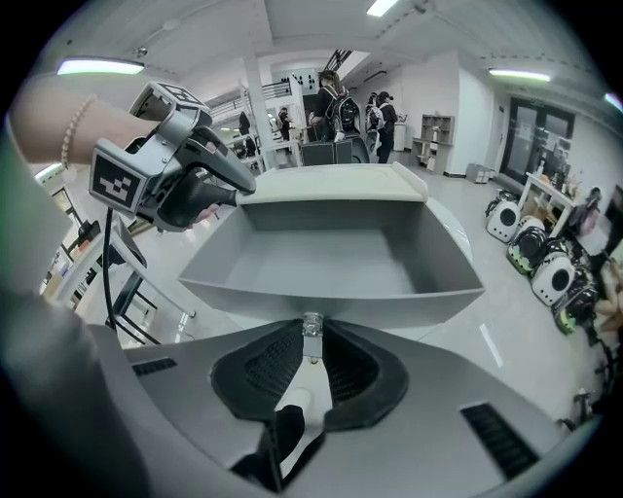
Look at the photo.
Seen from the camera, which is farther off, the spot at (336, 123) or the spot at (421, 146)?
Answer:
The spot at (421, 146).
The spot at (411, 145) farther than the spot at (421, 176) by, in m?
Answer:
0.6 meters.
From the camera, how far is the spot at (402, 161), in m?
Answer:
3.1 meters.
Compare the depth of the spot at (298, 128) and the spot at (410, 166); which is closer to the camera?
Answer:
The spot at (410, 166).
How much is the distance from the spot at (421, 146) to the spot at (411, 145), in m?
Answer:
0.4 meters.
